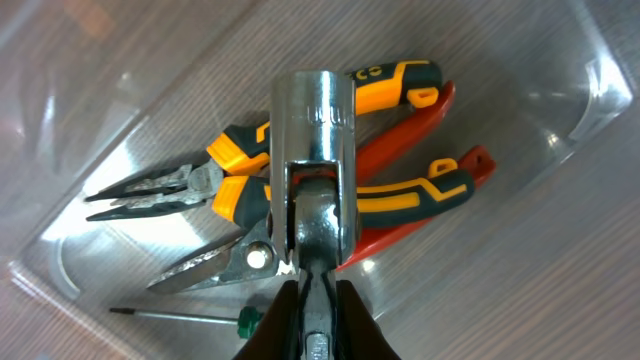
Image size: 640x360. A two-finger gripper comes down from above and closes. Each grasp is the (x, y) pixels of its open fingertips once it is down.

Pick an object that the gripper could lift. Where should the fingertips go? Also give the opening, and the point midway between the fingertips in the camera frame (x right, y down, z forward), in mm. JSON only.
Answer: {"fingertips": [[233, 296], [243, 336]], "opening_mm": 26, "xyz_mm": [-44, 73, 173]}

